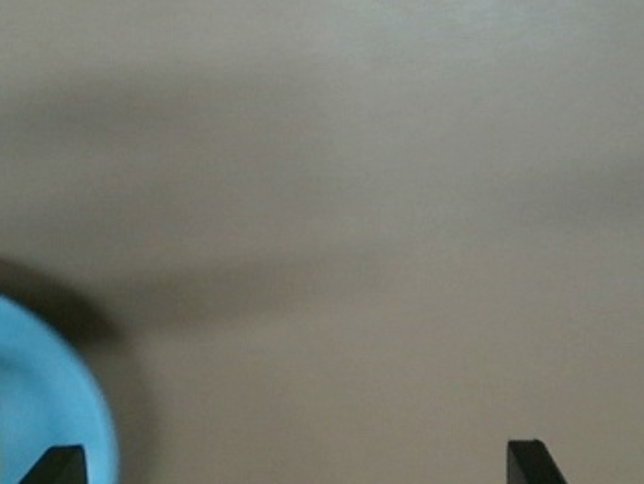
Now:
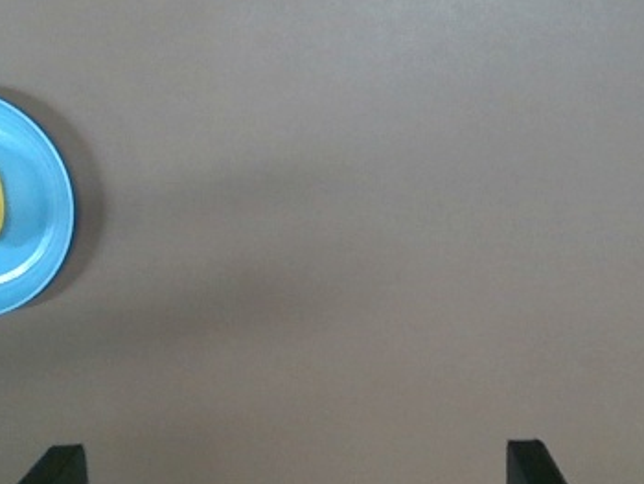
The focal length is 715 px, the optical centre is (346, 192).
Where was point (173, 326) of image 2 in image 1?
out of view
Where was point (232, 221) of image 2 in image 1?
[350, 456]
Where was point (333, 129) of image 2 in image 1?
[511, 319]
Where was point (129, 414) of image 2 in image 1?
out of view
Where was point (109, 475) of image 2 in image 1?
out of view
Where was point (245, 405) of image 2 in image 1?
out of view
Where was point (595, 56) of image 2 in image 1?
out of view
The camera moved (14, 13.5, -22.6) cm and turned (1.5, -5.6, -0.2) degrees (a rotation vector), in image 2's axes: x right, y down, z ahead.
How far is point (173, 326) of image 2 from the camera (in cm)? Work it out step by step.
In image 1: out of view, so can't triangulate
Depth by eye ≈ 63.9 cm
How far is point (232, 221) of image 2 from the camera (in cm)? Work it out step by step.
In image 1: (350, 456)
Lens distortion: small
With the camera's turn undone = (350, 456) rotated by (-1.5, 5.6, 0.2) degrees = (420, 479)
Shift in y = 479 - 221 = 258 px
Pixels from centre = 479 - 192 = 287 px
Depth = (focal length * move down - pixels from centre * move ahead) / shift = (715 * 13.5 - 287 * (-22.6)) / 258 = (9652.5 - (-6486.2)) / 258 = 16138.7 / 258 = 62.6 cm
